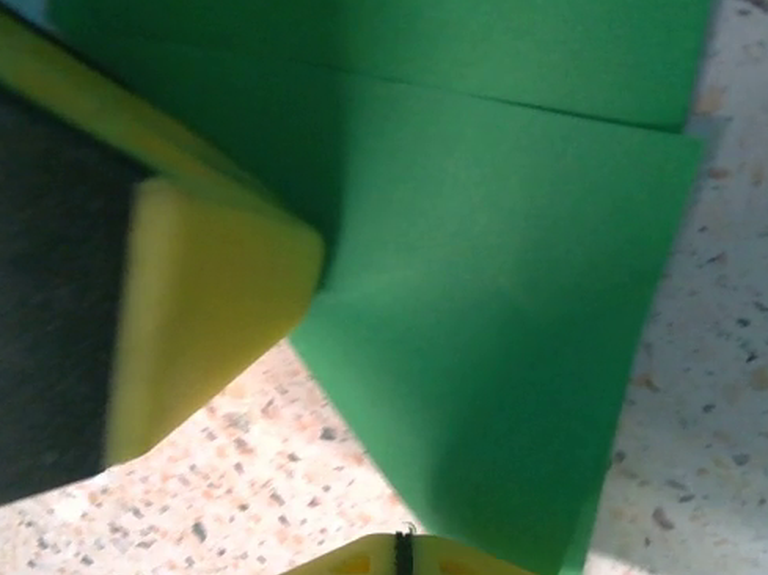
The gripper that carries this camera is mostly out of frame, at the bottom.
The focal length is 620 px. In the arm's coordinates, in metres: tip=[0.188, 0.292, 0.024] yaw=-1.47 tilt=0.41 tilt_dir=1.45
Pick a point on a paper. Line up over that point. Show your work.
Paper: pixel (522, 365)
Going straight down, the gripper lands at: (442, 508)
Offset right in the image ≈ 0.013 m
Offset up in the image ≈ 0.029 m
Image right, in the arm's axes = (cos(yaw), sin(yaw)) = (cos(-1.47), sin(-1.47)) = (0.101, -0.995)
Image up, in the arm's axes = (-sin(yaw), cos(yaw)) = (0.995, 0.101)
Move = offset right * image right + offset up * image up = 0.013 * (0.101, -0.995) + 0.029 * (0.995, 0.101) = (0.030, -0.010) m
New position = tip + move = (0.188, 0.292) + (0.030, -0.010) = (0.218, 0.282) m
Distance to move = sqrt(0.030^2 + (-0.010)^2) = 0.032 m
Lined up before the move (within 0.02 m)? 0.032 >= 0.02, so no
